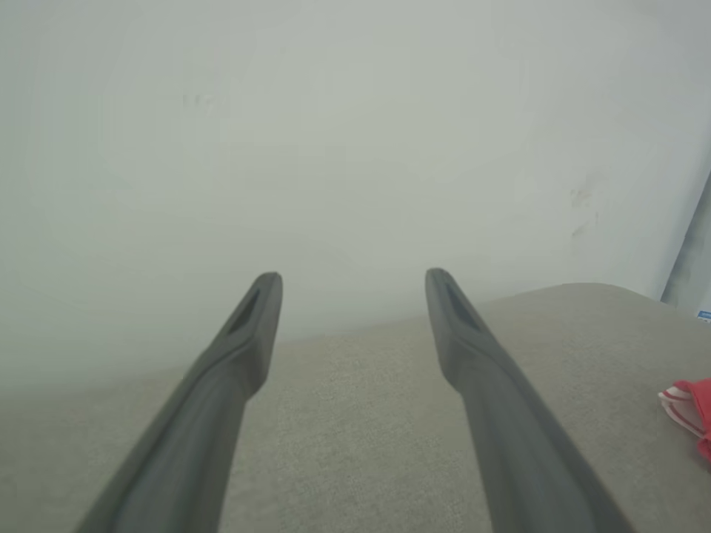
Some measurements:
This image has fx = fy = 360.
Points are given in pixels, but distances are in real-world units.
The distance from the spot at pixel (444, 478) to the spot at pixel (615, 377) is 223 mm.
The camera is separated from the spot at pixel (486, 260) by 691 mm.
As far as I can tell, the spot at pixel (615, 377) is 349 mm from the camera.
How much farther the spot at pixel (689, 417) is than the spot at pixel (444, 478) from the camera: 50 mm.
Going straight from the spot at pixel (144, 192) to the spot at pixel (486, 260) covers 567 mm.
